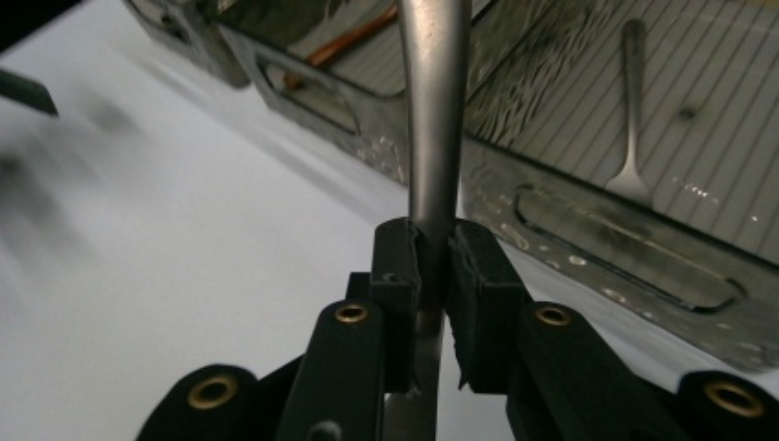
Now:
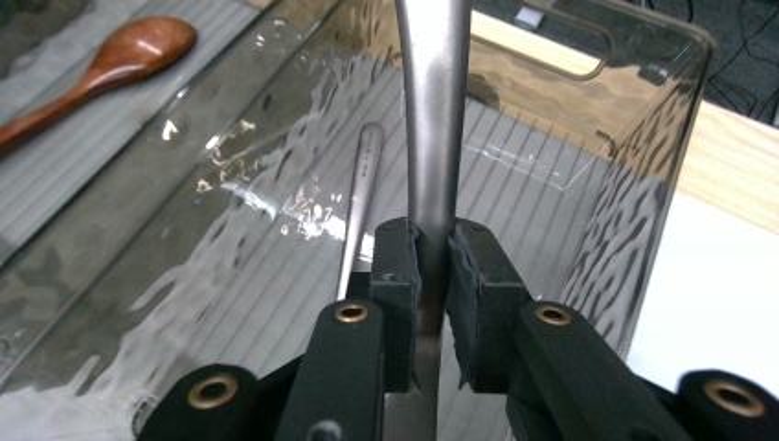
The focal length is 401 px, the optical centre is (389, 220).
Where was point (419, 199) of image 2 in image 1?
moved
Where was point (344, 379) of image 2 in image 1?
on the gripper
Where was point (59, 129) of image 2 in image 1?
[376, 38]
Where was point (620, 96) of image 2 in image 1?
out of view
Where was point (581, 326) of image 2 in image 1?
on the gripper
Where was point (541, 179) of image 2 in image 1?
out of view
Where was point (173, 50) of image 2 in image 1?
out of view
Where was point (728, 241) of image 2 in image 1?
out of view
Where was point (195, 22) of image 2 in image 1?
out of view
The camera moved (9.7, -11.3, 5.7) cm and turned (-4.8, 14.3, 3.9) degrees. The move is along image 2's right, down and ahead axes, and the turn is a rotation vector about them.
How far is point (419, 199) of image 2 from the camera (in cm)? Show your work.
Same point in image 1: it moved, so can't triangulate
Estimated depth ≈ 8.4 cm
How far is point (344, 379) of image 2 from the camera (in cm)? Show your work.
Same point in image 1: it moves with the camera, so can't triangulate
Estimated depth ≈ 5.3 cm
